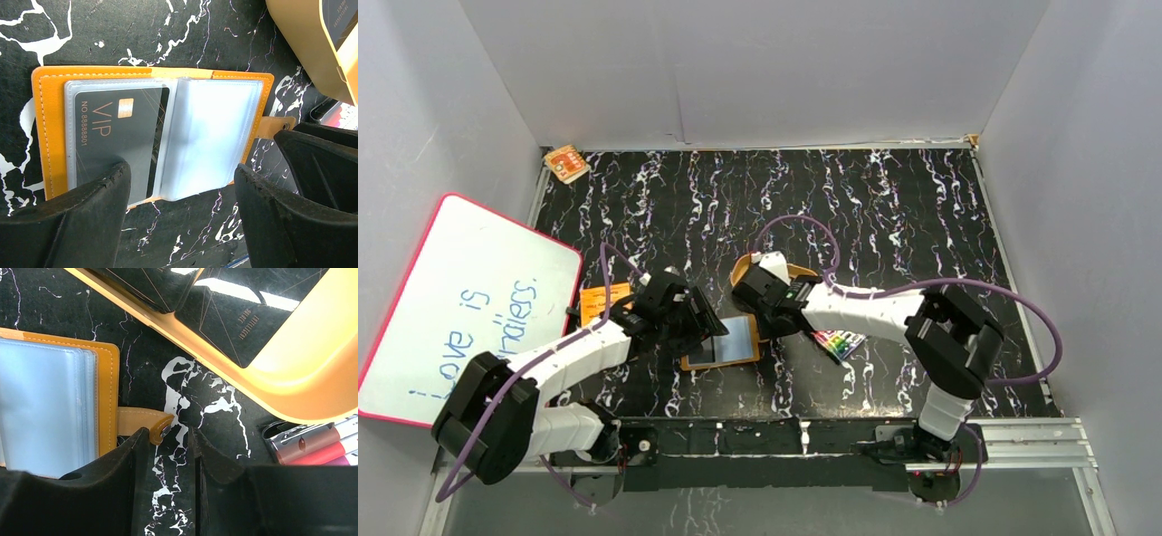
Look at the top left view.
the card holder at 48,126 L/R:
left
